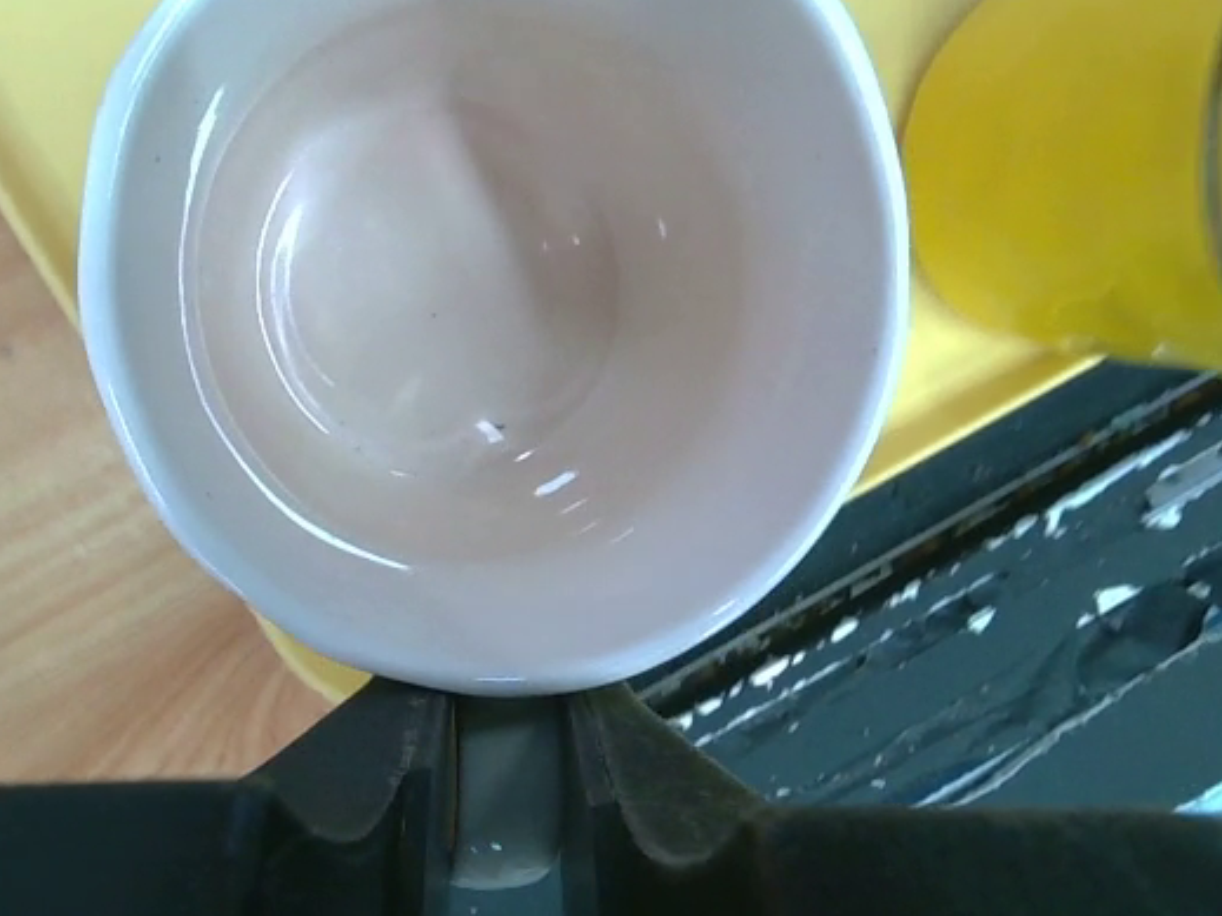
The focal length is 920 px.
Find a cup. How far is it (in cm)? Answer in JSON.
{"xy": [493, 267], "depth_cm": 13.6}
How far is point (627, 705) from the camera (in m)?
0.11
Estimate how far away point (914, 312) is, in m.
0.22
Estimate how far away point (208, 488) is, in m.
0.10
